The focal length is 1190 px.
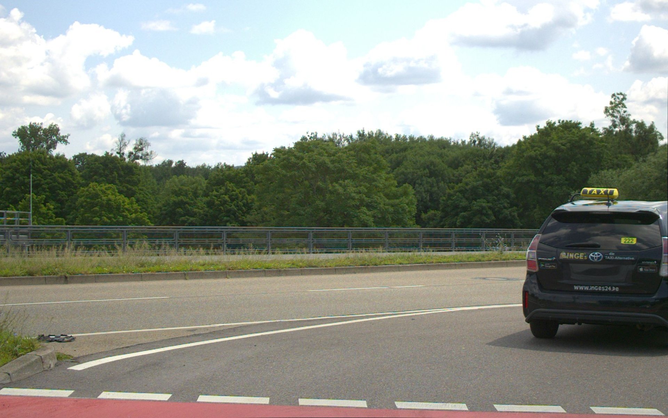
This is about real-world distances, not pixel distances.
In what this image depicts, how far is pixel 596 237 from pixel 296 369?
361 cm

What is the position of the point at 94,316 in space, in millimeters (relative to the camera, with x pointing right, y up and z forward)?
(-2875, -1350, 14465)

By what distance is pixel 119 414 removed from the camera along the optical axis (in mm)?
8141

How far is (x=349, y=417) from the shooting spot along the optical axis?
834 centimetres

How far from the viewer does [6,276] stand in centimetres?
1973

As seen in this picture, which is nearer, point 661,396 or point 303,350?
point 661,396

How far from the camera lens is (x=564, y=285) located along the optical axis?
12.0 m

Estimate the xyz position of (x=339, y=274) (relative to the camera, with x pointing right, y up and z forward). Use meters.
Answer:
(0.17, -1.45, 24.99)

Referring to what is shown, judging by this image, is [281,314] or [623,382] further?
[281,314]

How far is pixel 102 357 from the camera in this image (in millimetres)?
10541

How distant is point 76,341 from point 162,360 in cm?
154

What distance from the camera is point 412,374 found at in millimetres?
10356

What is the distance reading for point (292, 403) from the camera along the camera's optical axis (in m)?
8.67

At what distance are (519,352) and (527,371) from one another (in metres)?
1.43

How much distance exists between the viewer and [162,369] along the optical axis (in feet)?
32.9

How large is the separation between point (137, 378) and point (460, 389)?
2.61m

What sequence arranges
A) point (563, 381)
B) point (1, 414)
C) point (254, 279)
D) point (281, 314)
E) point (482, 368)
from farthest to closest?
point (254, 279) > point (281, 314) > point (482, 368) > point (563, 381) > point (1, 414)

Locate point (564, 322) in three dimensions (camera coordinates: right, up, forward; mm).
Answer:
(2346, -1182, 12041)

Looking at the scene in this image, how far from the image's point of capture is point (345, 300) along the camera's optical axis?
1797 cm

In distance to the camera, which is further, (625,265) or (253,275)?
(253,275)

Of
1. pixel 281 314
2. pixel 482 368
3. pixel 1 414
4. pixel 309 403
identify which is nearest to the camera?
pixel 1 414

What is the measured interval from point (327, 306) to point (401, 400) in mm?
7774

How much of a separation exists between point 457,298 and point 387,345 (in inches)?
254
